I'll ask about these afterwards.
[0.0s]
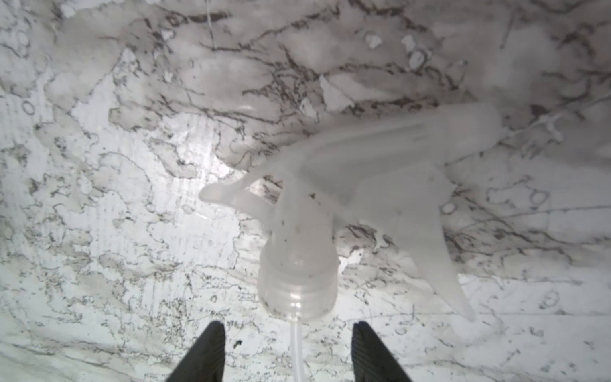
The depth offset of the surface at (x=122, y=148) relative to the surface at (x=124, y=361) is -7.2 centimeters.
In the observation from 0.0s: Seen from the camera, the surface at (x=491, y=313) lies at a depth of 12.5 centimeters.
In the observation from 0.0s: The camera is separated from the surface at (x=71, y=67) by 8.9 centimeters.
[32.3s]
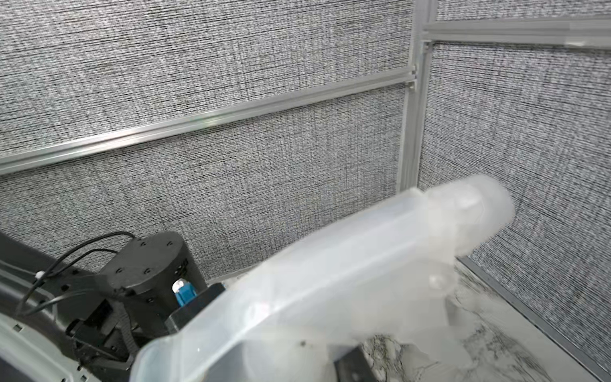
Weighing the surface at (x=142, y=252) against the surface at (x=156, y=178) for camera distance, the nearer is the surface at (x=142, y=252).
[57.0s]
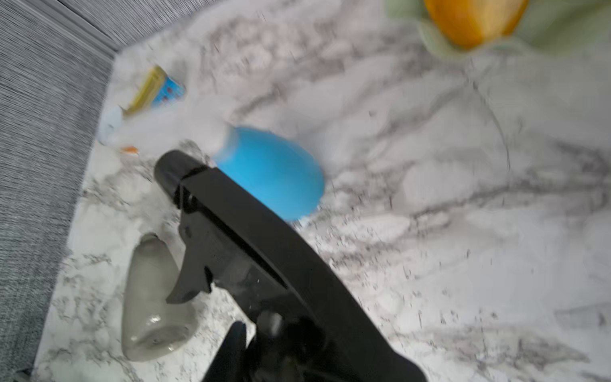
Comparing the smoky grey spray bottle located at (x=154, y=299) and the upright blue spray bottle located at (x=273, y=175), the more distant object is the smoky grey spray bottle.
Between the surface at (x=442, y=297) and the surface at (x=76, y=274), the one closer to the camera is the surface at (x=442, y=297).
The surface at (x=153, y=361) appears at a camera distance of 37.3 centimeters.
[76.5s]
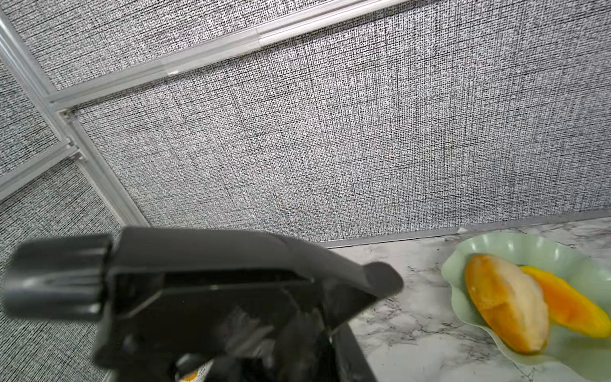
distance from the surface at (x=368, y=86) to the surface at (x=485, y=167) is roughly 28.2 centimeters
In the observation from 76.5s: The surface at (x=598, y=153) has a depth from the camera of 51.8 centimeters.
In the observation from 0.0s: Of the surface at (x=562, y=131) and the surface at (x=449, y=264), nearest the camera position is the surface at (x=562, y=131).
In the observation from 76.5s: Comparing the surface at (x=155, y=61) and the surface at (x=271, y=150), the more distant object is the surface at (x=271, y=150).
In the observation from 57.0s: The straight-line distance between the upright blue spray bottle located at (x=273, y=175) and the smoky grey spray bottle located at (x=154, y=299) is 21.7 centimeters.
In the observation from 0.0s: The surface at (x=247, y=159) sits 10.0 centimeters from the camera.
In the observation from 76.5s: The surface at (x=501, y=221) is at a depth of 60.9 centimeters.
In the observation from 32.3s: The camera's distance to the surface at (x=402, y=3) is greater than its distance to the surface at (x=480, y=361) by 11.5 centimeters.
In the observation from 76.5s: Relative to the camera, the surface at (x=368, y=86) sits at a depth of 48.2 centimeters.
